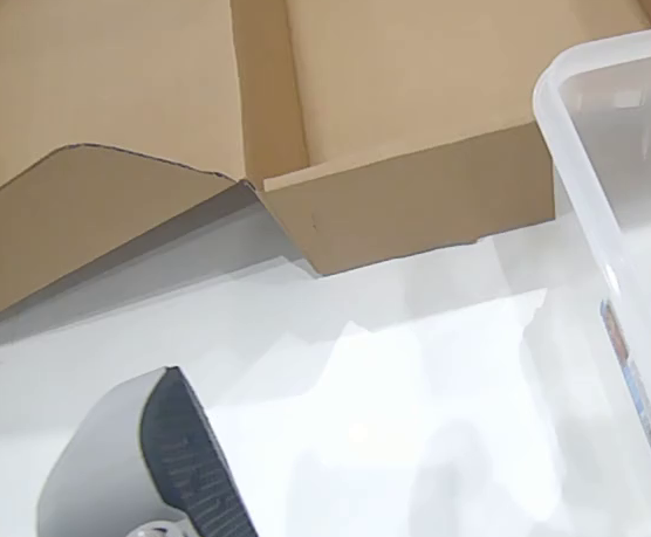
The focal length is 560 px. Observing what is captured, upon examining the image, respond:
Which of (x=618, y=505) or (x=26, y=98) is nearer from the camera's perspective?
(x=618, y=505)

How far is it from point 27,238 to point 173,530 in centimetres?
18.9

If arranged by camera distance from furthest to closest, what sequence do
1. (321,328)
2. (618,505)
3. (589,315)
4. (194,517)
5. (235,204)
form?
(235,204), (321,328), (589,315), (618,505), (194,517)

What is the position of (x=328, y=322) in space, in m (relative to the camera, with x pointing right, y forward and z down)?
(0.001, 0.269, 0.025)

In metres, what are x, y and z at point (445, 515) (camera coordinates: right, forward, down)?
(0.046, 0.207, 0.097)

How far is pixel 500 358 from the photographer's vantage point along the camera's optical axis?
0.23 m

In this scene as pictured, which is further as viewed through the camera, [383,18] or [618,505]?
[383,18]

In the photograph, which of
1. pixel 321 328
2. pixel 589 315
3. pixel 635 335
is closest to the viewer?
pixel 635 335

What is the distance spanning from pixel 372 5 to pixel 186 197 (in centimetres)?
19.6

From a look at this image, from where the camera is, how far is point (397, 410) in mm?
236

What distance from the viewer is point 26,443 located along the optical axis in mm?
285

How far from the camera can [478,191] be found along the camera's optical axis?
241mm

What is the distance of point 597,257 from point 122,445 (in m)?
0.12

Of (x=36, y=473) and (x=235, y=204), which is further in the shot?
(x=235, y=204)

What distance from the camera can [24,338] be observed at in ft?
1.05

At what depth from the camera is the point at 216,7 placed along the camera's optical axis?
0.30 m

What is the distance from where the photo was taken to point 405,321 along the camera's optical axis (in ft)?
0.84

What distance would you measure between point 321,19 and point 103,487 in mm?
335

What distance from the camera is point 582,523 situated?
18.9cm

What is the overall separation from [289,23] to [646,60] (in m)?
0.24

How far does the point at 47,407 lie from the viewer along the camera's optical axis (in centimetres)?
29.3

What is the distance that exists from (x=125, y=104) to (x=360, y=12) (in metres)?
0.15

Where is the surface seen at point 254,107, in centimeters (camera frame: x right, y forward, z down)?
(-2.9, 26.9, -6.8)
